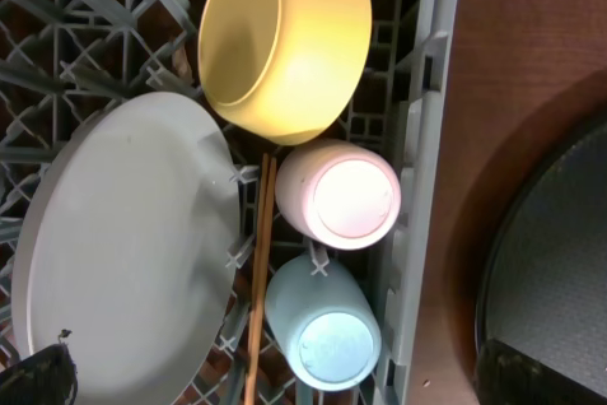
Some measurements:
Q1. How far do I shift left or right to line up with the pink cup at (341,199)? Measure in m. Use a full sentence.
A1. The arm's lateral step to align the jaws with the pink cup at (341,199) is 0.036m to the right.

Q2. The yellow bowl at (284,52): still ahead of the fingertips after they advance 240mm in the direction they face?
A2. no

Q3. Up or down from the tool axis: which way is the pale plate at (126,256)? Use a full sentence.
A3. For pointing at the pale plate at (126,256), the required vertical shift in the gripper's frame is down.

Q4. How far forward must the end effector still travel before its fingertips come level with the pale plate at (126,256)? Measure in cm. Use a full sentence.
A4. Counting only the direction the gripper points, the pale plate at (126,256) is ahead of the jaw tips by 12.9cm.

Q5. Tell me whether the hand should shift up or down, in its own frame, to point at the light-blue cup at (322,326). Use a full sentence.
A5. In the tool frame, the vertical direction toward the light-blue cup at (322,326) is down.

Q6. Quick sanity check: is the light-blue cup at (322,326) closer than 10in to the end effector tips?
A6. yes

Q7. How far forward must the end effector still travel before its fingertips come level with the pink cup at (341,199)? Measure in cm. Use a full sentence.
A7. In the pointing direction, the distance still to close between the jaws and the pink cup at (341,199) is 14.1cm.

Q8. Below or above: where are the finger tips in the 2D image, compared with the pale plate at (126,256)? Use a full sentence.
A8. The finger tips appear below the pale plate at (126,256) in the 2D image.

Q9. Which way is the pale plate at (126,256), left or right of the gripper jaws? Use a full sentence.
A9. For alignment with the pale plate at (126,256), the direction of travel is left.

